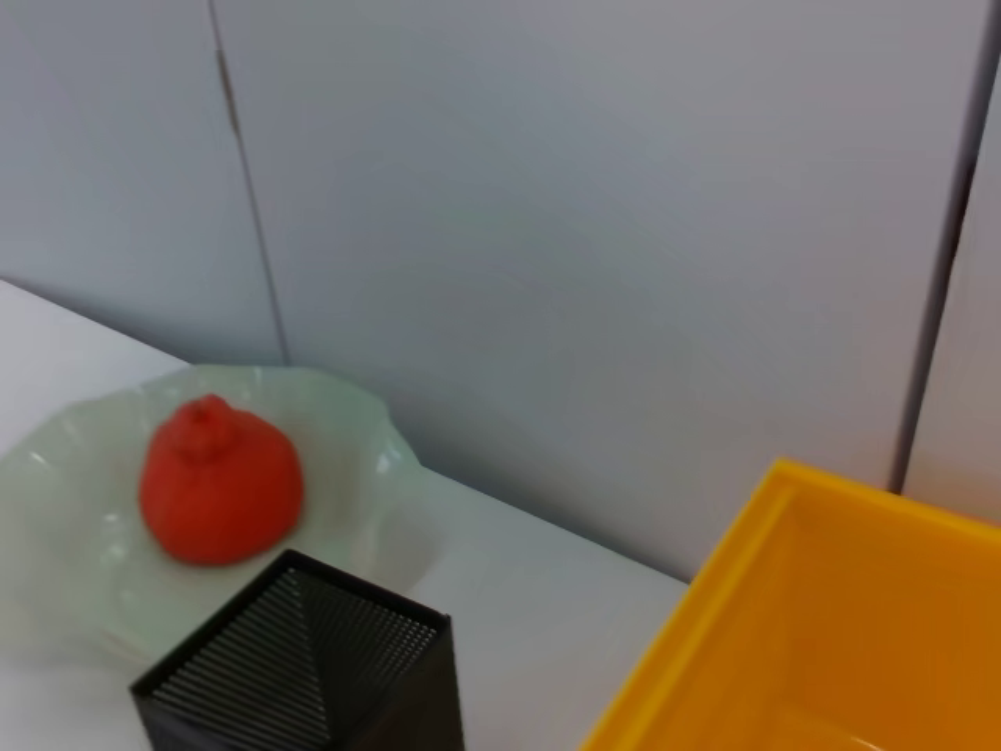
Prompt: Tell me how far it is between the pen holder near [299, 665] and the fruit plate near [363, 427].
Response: ~226 mm

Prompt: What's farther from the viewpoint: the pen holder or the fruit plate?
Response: The fruit plate.

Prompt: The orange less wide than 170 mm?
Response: yes

